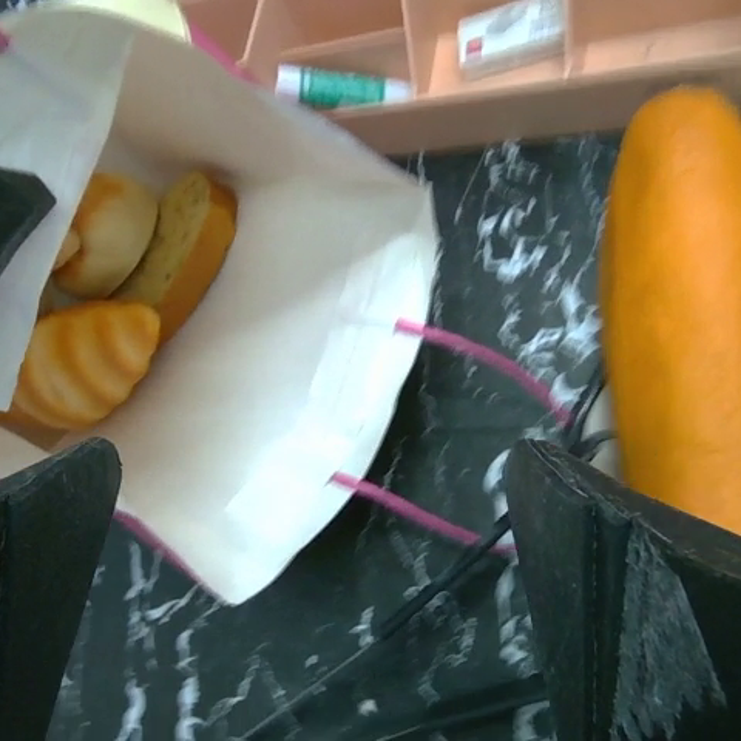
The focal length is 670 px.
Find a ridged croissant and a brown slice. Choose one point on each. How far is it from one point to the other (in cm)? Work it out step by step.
Ridged croissant: at (85, 363), depth ≈ 36.9 cm
Brown slice: at (189, 232), depth ≈ 39.9 cm
Offset in the image plane ≈ 9.3 cm
Depth offset = 39.9 − 36.9 = 3.0 cm
Total distance = √(offset in the image plane² + depth offset²) = √(9.3² + 3.0²) = 9.8 cm
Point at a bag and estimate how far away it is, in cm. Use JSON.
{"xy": [309, 309], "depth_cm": 33.8}
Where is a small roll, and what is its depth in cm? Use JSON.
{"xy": [108, 229], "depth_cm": 38.9}
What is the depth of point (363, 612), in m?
0.315
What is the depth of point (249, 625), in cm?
33.5
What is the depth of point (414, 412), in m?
0.340
